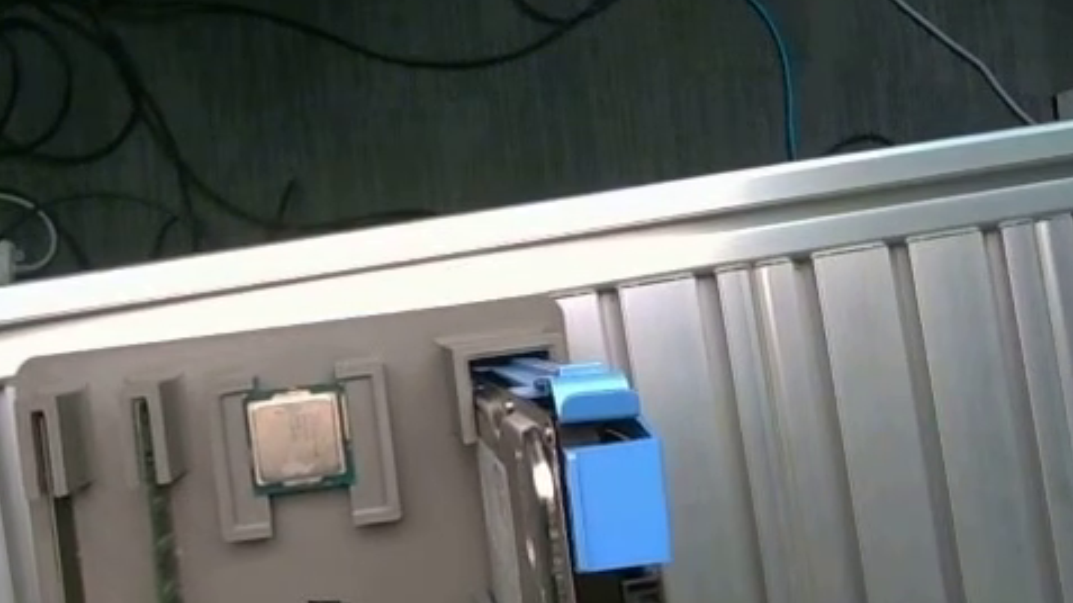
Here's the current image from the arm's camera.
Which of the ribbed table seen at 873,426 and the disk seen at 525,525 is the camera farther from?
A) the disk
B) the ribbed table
B) the ribbed table
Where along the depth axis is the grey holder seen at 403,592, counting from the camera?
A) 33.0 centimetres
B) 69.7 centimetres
A) 33.0 centimetres
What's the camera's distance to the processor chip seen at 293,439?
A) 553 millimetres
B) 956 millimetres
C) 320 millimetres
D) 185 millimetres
C) 320 millimetres
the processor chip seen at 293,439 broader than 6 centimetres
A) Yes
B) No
B) No
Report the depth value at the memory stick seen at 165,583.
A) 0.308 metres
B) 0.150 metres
A) 0.308 metres
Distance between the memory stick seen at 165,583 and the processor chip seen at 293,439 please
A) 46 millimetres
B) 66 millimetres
B) 66 millimetres
